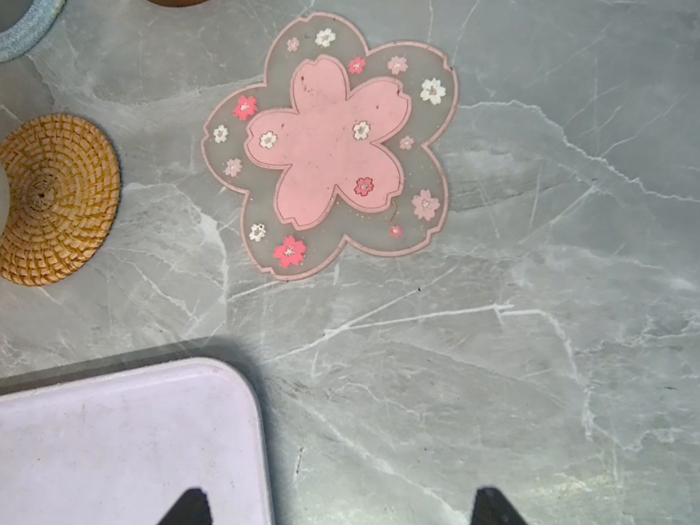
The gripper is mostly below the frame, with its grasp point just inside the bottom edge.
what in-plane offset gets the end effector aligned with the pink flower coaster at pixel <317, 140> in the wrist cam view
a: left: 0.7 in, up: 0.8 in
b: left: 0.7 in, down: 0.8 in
a
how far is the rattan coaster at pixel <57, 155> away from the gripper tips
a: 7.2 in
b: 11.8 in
b
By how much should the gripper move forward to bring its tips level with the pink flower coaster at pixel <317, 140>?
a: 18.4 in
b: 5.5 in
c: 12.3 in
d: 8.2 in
d
